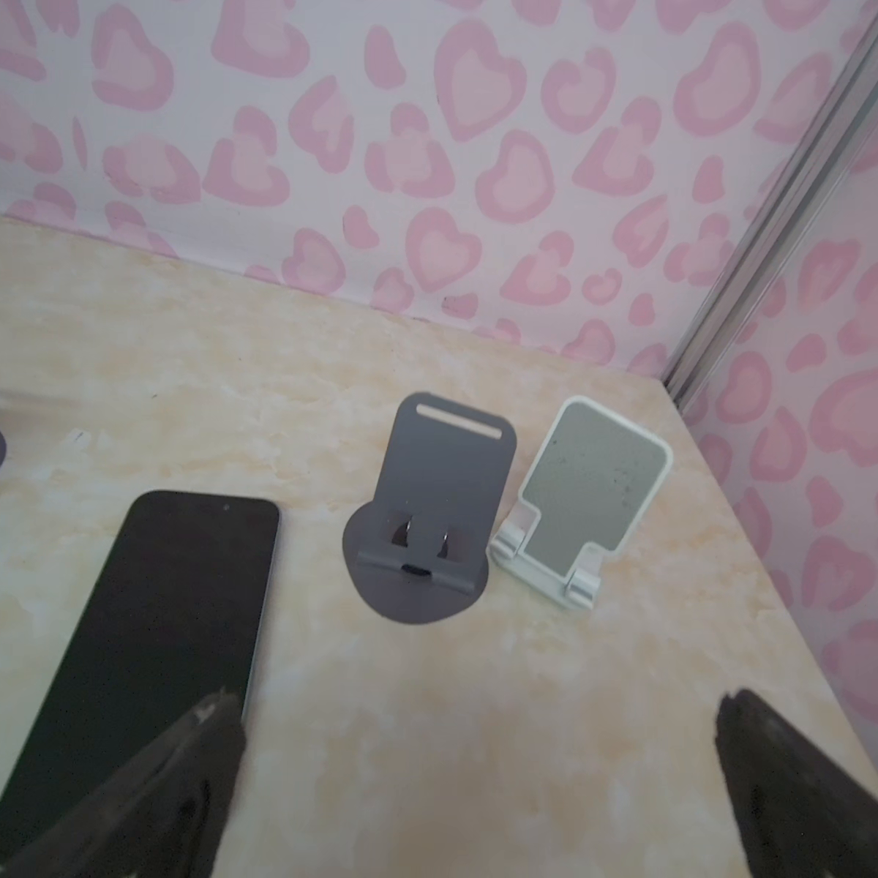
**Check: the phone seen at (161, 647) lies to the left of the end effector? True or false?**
True

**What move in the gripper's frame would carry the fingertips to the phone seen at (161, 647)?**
13.1 centimeters to the left; 7.8 centimeters down; 8.8 centimeters forward

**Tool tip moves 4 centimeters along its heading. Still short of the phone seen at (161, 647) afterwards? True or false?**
True

